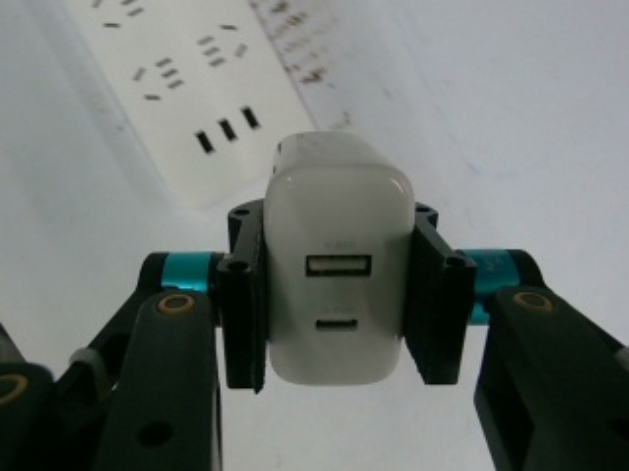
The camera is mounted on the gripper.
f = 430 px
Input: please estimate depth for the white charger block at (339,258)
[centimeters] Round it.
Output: 9 cm
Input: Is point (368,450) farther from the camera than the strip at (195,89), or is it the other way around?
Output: point (368,450)
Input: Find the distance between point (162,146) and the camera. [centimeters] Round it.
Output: 22 cm
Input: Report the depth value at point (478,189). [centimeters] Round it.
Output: 29 cm
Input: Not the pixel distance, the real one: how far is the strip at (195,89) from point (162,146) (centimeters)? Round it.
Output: 4 cm
